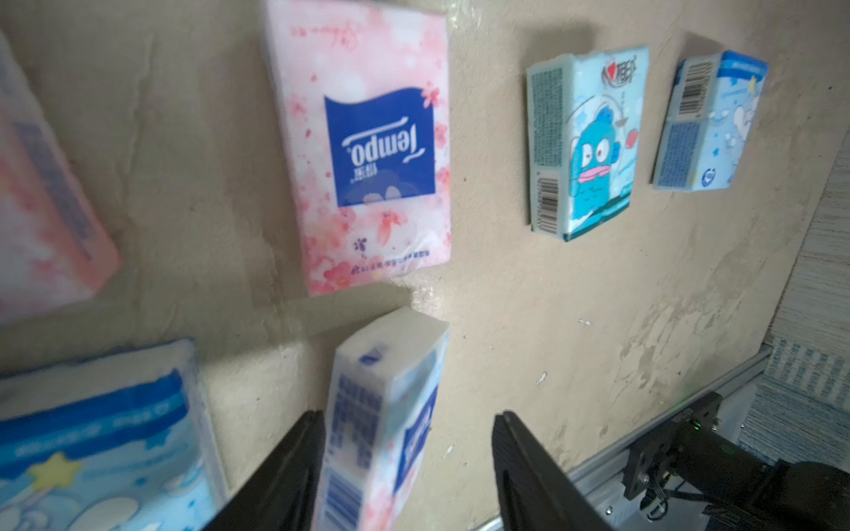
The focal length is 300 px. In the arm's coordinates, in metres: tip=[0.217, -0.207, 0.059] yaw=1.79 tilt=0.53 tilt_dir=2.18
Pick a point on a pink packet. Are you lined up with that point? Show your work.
Pink packet: pixel (382, 413)
Going straight down, the gripper lands at: (404, 414)
Gap right in the image: about -0.008 m
Gap up in the image: about 0.005 m
Image right, in the arm's axes = (cos(yaw), sin(yaw)) = (cos(1.79), sin(1.79)) = (-0.217, 0.976)
Image up, in the arm's axes = (-sin(yaw), cos(yaw)) = (-0.976, -0.217)
Move = gap right * image right + gap up * image up = -0.008 * (-0.217, 0.976) + 0.005 * (-0.976, -0.217) = (-0.003, -0.009) m
Goal = tip + move = (0.217, -0.207) + (-0.003, -0.009) = (0.214, -0.216) m
Length of the move = sqrt((-0.003)^2 + (-0.009)^2) = 0.009 m
Lined up (within 0.02 m)? 0.009 < 0.02, so yes
